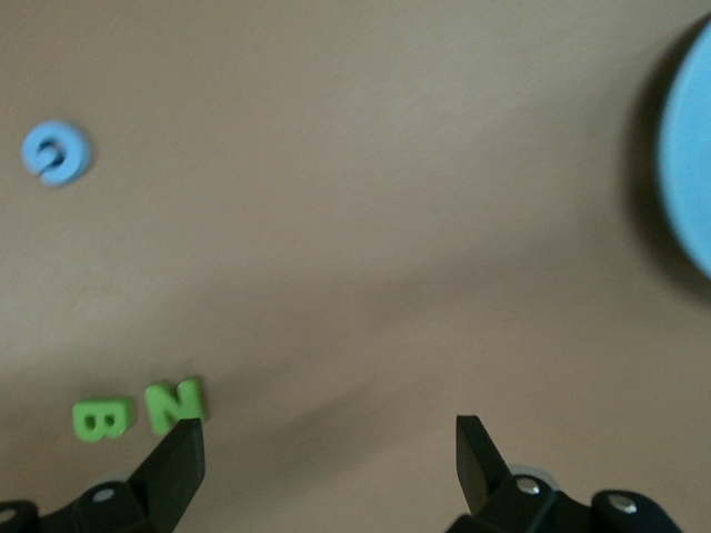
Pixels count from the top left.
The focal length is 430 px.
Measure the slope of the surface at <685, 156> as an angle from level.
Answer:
13°
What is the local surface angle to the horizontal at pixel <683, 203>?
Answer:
36°
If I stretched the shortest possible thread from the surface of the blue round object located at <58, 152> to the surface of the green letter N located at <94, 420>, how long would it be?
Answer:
128 millimetres
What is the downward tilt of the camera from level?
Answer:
83°
